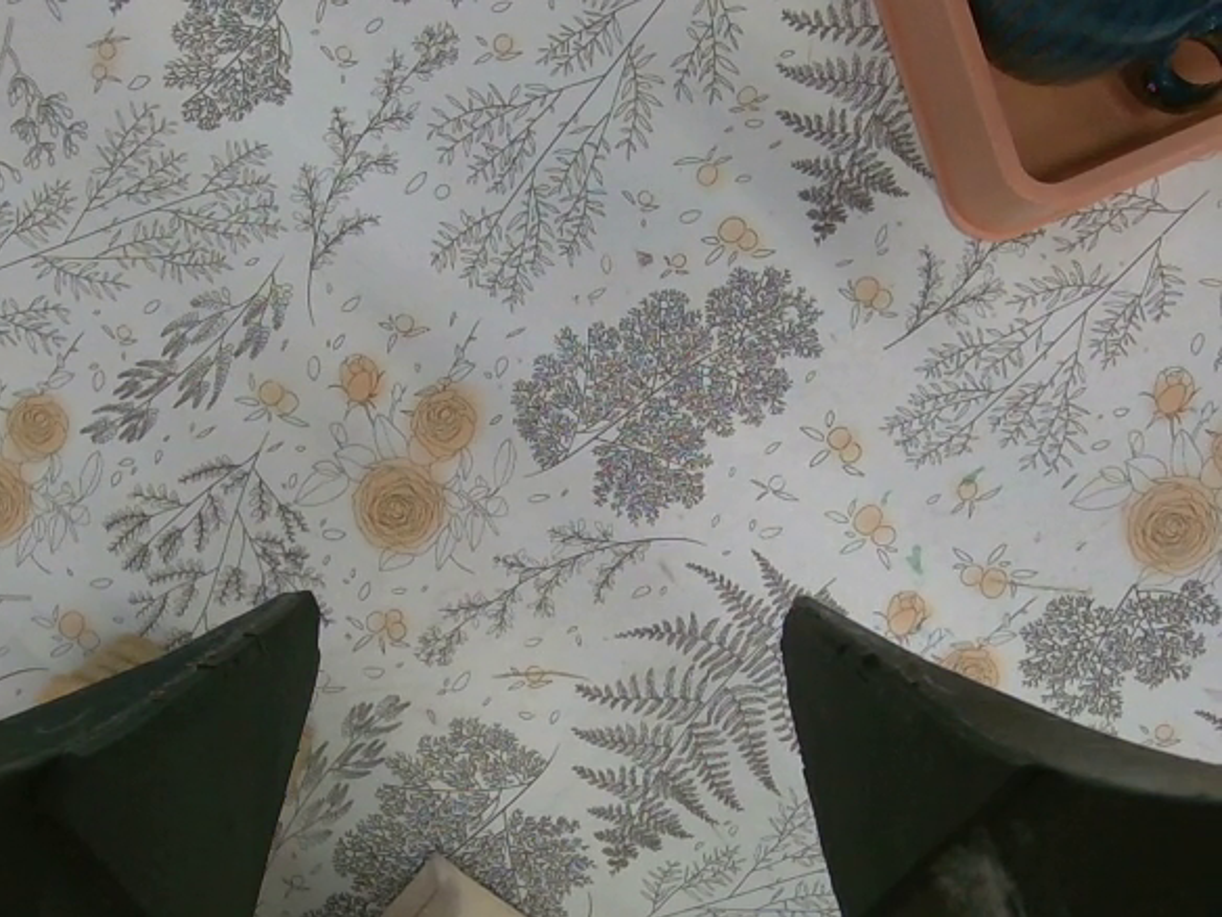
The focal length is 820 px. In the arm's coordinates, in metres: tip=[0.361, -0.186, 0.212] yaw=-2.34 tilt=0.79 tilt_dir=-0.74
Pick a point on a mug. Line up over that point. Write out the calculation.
Mug: pixel (1038, 40)
Where the gripper would land: (563, 518)
Error right in the image ≈ 0.158 m
Error up in the image ≈ 0.169 m
Image right, in the arm's axes = (cos(yaw), sin(yaw)) = (cos(-2.34), sin(-2.34)) = (-0.696, -0.718)
Image up, in the arm's axes = (-sin(yaw), cos(yaw)) = (0.718, -0.696)
Move = error right × image right + error up × image up = 0.158 × (-0.696, -0.718) + 0.169 × (0.718, -0.696) = (0.011, -0.231) m
Goal = tip + move = (0.361, -0.186) + (0.011, -0.231) = (0.372, -0.417) m
Length of the move = √(0.011² + (-0.231)²) = 0.231 m
Lined up before moving (within 0.02 m)? 0.231 ≥ 0.02, so no
